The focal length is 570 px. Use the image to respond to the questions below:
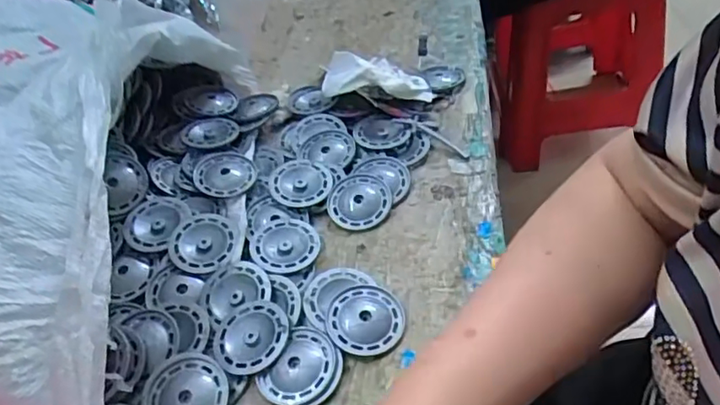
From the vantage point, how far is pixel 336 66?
1.965 feet

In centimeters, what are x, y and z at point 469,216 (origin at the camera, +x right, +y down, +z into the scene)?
(9.3, 1.2, 48.5)

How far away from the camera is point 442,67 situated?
64.9 cm

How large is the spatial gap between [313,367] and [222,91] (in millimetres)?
358

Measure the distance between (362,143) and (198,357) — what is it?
256 mm

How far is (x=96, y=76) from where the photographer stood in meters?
0.430

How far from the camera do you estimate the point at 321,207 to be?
0.515 metres

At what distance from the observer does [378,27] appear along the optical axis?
2.471 feet

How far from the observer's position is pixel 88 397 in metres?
0.332

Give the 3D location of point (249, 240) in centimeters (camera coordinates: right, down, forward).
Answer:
(-9.7, 3.3, 49.8)

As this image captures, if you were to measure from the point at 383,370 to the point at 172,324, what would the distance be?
165 mm

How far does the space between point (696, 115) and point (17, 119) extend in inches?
17.31

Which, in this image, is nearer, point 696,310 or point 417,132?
point 696,310

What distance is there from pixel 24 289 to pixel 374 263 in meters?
0.249

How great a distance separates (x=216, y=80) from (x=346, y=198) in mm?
243

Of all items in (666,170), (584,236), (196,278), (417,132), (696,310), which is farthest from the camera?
(417,132)

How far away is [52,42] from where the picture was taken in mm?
550

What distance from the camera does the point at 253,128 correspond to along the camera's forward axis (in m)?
0.600

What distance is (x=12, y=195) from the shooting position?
0.386m

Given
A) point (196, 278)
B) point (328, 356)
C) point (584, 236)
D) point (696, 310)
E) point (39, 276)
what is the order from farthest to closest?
point (196, 278), point (328, 356), point (39, 276), point (584, 236), point (696, 310)

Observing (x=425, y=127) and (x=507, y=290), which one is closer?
(x=507, y=290)

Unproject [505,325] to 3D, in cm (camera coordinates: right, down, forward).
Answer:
(7.2, 6.1, 28.3)
